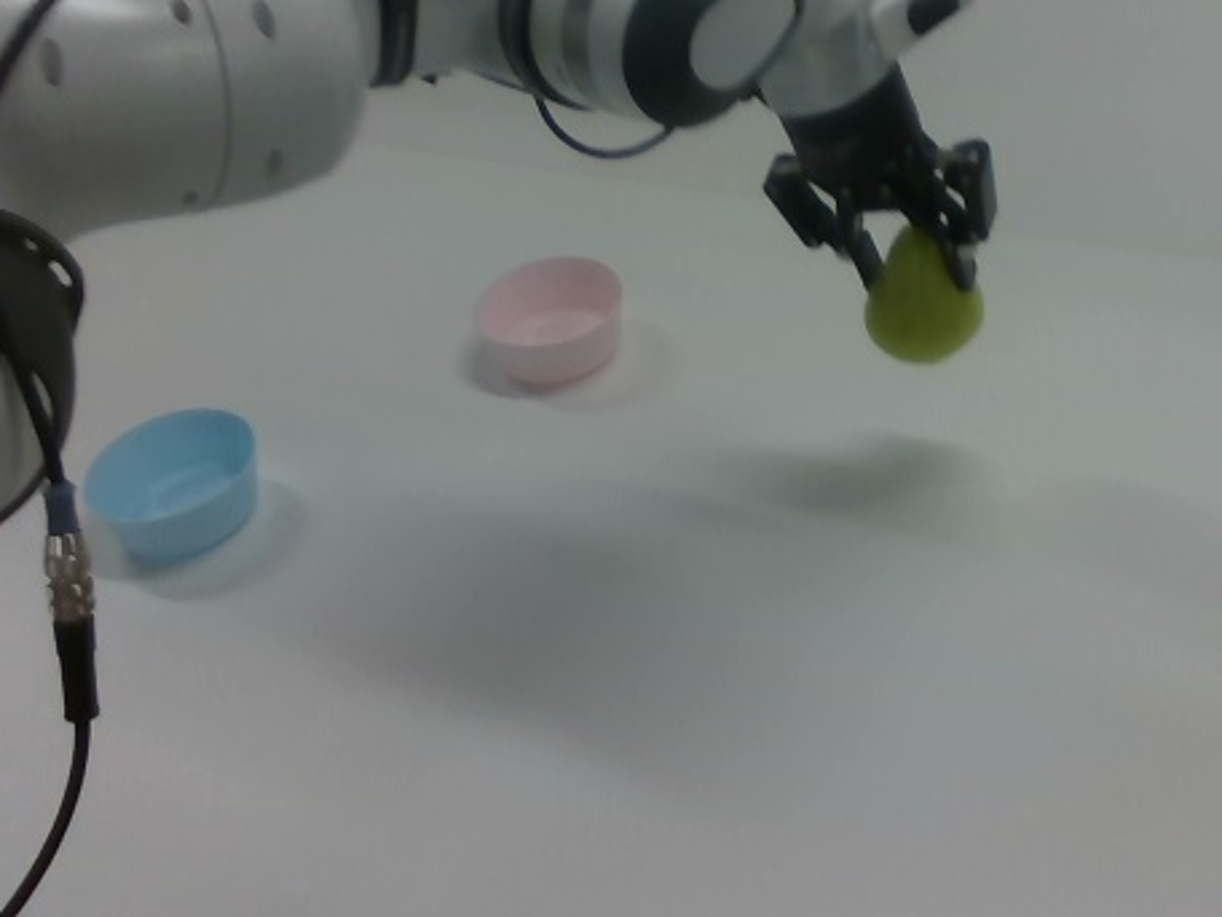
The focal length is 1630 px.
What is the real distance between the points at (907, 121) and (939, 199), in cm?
7.0
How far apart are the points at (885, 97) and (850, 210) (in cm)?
9.6
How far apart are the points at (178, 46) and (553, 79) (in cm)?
25.4
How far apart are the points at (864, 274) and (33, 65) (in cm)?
56.9
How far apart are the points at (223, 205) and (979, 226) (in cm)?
46.7
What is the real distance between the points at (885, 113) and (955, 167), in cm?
6.1
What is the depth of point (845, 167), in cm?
91.4
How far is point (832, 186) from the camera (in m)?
0.968
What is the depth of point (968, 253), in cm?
98.1
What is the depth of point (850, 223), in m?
0.979
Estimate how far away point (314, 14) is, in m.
0.634
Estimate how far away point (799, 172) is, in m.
0.979
